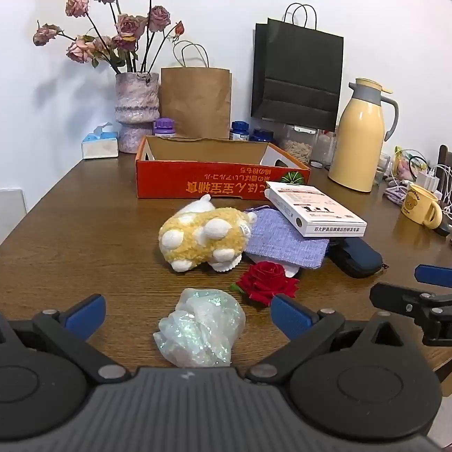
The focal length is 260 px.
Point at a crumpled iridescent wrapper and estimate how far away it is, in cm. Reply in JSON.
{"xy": [200, 330], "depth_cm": 16.7}
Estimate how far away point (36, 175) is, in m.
0.839
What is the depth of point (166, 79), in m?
0.660
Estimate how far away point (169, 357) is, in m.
0.170
